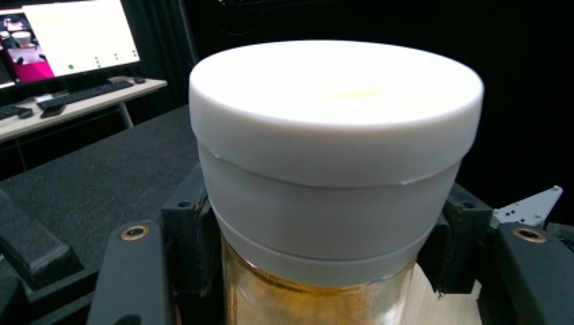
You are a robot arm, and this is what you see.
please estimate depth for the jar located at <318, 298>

It's roughly 6.6 centimetres from the lens.

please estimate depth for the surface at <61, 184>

It's roughly 20.0 centimetres from the lens.

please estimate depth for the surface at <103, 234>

It's roughly 14.8 centimetres from the lens.

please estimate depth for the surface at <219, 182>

It's roughly 6.0 centimetres from the lens.

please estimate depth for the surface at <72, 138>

It's roughly 158.1 centimetres from the lens.

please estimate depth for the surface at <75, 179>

It's roughly 20.4 centimetres from the lens.

